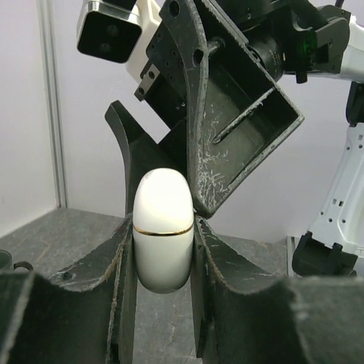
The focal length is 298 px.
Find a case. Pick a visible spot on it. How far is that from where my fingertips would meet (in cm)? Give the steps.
Where the fingertips would meet: pixel (166, 220), depth ≈ 14.9 cm
Case: pixel (164, 227), depth ≈ 10.0 cm
Forward = object depth - fingertip depth = 10.0 - 14.9 = -4.9 cm
Right of the fingertips ≈ 0.0 cm
Down from the fingertips ≈ -0.4 cm
Distance = √(forward² + right² + down²) = √((-4.9)² + 0.0² + (-0.4)²) = 4.9 cm
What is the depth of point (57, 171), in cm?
98.1
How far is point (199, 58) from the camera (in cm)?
15.9
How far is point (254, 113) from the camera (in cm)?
16.6
